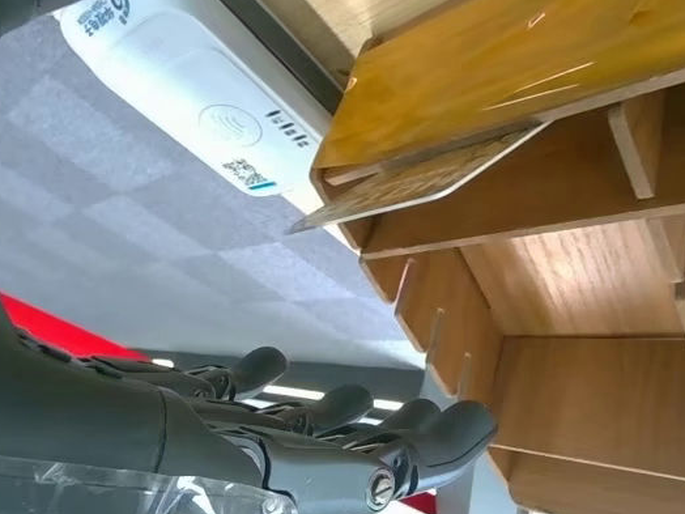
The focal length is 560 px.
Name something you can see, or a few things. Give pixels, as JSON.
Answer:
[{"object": "tray", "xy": [628, 32]}, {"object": "pale card", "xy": [421, 179]}, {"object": "white card reader", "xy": [184, 96]}]

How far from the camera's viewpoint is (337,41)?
225 millimetres

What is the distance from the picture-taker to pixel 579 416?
214 mm

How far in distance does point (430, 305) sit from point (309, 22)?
0.395ft

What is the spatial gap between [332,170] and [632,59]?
9.5 cm

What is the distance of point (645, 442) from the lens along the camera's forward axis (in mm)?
193

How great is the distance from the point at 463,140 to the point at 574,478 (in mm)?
156

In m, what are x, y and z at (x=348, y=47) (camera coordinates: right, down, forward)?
(0.002, -0.083, 0.227)

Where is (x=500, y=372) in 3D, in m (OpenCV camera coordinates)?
(0.070, 0.051, 0.249)

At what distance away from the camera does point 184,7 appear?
19.5 cm

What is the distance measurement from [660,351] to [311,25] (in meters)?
0.182

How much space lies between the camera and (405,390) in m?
3.337

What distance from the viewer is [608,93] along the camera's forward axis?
0.121 m

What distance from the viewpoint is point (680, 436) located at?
0.186 metres

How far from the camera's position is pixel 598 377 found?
0.712 ft
